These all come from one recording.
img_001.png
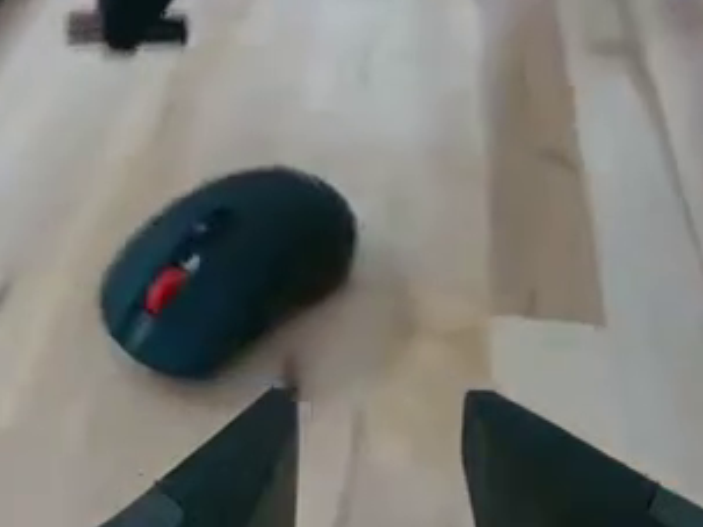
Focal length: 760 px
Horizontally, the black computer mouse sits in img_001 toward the left.
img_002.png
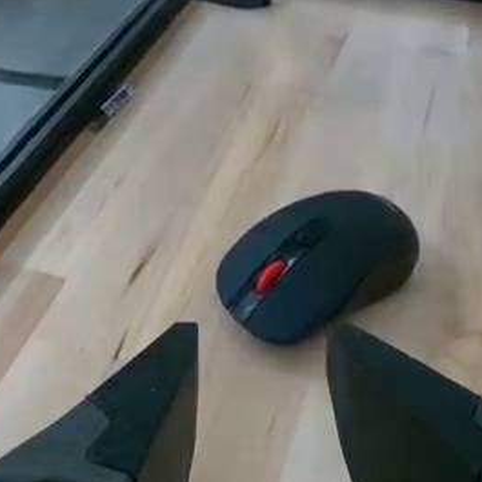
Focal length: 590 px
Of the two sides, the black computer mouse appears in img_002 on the right.
